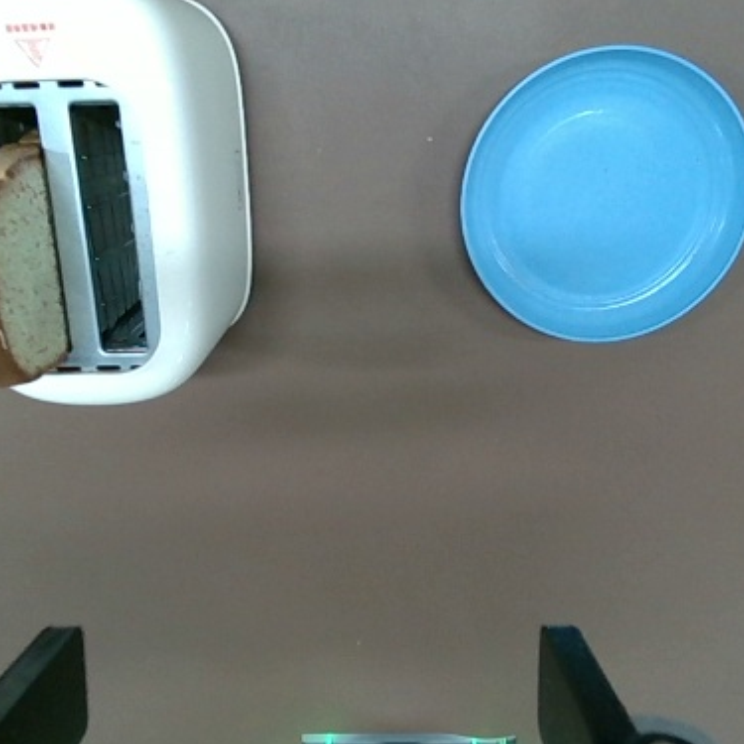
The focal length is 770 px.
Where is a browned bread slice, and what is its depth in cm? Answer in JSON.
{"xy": [2, 274], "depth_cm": 34.0}
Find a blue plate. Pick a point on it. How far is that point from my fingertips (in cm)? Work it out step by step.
Where the fingertips would meet: at (315, 642), depth ≈ 16.4 cm
Blue plate: at (610, 173), depth ≈ 53.1 cm
Forward = object depth − fingertip depth = 53.1 − 16.4 = 36.7 cm
Right of the fingertips ≈ 18.1 cm
Down from the fingertips ≈ -18.6 cm
Straight-line distance = √(forward² + right² + down²) = √(36.7² + 18.1² + (-18.6)²) = 44.9 cm
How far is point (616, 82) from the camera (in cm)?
50.8
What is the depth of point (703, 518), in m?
0.62
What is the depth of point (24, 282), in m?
0.36
